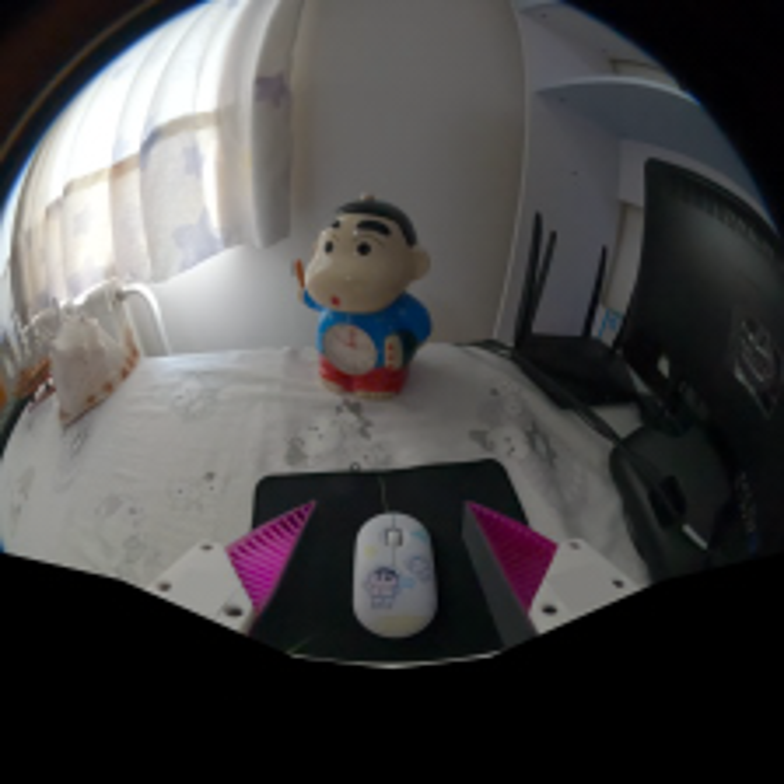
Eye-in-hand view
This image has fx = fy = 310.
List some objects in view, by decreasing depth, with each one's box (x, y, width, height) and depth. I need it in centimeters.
- cartoon boy figurine clock: [301, 196, 129, 200], 26.2 cm
- white computer mouse: [354, 511, 84, 126], 19.8 cm
- black mouse pad: [252, 458, 276, 204], 17.7 cm

